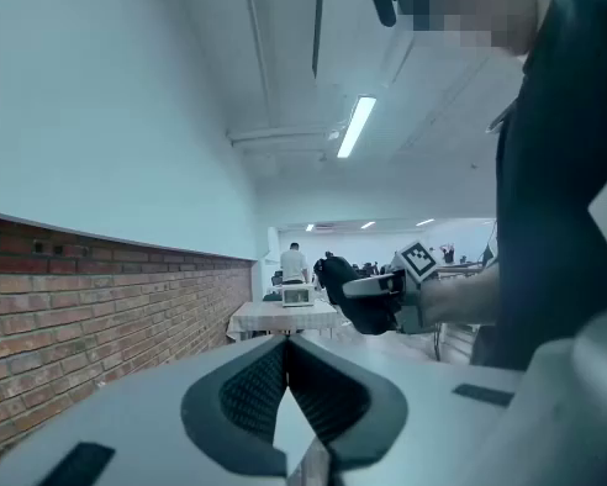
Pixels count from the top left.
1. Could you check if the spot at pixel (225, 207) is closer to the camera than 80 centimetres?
no
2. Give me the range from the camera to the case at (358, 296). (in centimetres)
about 29 centimetres
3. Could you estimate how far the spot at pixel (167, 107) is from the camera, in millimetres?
about 751 millimetres
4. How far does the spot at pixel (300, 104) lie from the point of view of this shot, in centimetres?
about 200 centimetres
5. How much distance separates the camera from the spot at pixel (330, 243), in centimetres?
about 576 centimetres
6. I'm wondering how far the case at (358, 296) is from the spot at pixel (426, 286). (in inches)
about 5 inches
